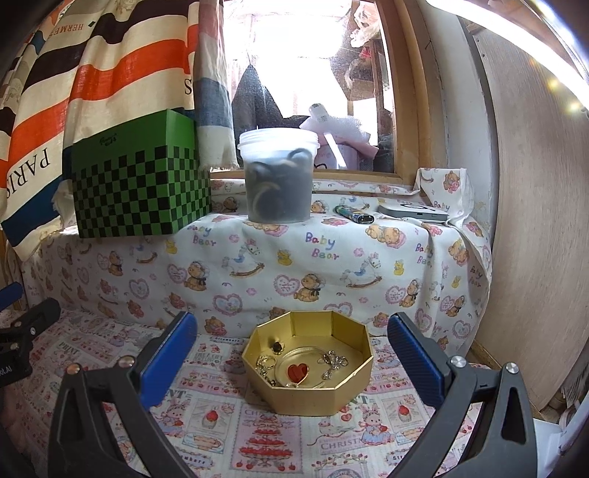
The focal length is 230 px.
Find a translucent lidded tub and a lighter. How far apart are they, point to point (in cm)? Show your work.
Translucent lidded tub: pixel (278, 177), depth ≈ 23.1 cm
Lighter: pixel (354, 216), depth ≈ 25.7 cm
Gap across the image ≈ 9.6 cm
Depth gap = 25.7 − 23.1 = 2.6 cm
Total distance = √(gap across the image² + depth gap²) = √(9.6² + 2.6²) = 9.9 cm
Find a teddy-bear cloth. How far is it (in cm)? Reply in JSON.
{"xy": [294, 272], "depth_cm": 24.5}
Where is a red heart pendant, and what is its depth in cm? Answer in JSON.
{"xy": [297, 371], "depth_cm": 19.8}
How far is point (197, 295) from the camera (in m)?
0.252
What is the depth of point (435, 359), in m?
0.064
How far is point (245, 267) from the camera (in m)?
0.244
